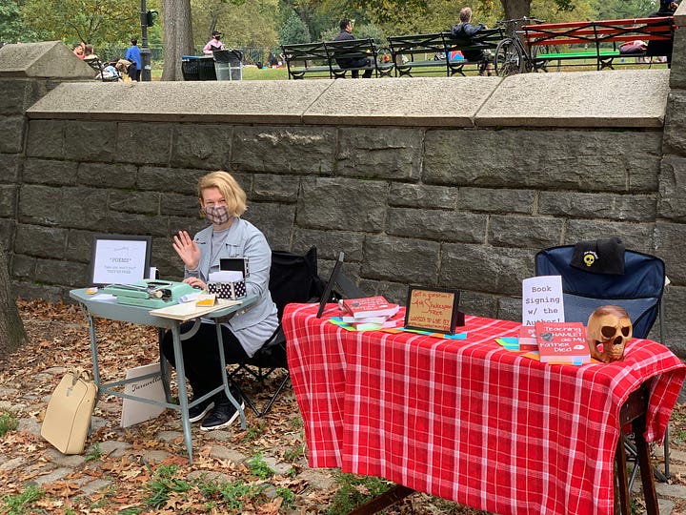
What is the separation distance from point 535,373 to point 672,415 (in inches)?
94.1

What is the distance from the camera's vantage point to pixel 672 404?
3.20 metres

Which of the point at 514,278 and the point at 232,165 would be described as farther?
the point at 232,165

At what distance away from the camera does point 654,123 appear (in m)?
4.98

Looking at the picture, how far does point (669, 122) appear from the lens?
16.2 feet

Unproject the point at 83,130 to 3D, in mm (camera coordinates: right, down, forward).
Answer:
(-2222, -1089, 7320)

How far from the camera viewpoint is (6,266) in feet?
20.8

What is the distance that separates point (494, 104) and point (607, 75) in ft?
2.37

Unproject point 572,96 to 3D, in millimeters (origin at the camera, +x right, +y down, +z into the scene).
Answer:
(1435, -1005, 5355)

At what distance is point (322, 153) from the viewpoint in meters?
6.14

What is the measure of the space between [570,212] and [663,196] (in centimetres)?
56

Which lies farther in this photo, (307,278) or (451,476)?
(307,278)

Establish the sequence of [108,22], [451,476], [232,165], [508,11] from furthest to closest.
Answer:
[108,22]
[508,11]
[232,165]
[451,476]

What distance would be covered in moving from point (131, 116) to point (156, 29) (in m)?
58.1

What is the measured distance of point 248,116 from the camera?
639 centimetres

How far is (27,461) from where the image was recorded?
450 centimetres

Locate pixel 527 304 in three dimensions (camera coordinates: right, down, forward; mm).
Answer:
(719, 184, 3334)

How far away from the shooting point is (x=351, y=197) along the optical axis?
19.8 ft

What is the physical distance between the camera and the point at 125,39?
131ft

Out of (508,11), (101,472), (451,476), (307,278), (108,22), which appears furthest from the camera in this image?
(108,22)

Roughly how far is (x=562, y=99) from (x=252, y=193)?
7.88ft

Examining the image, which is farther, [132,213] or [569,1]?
[569,1]

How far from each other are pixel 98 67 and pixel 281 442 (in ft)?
63.9
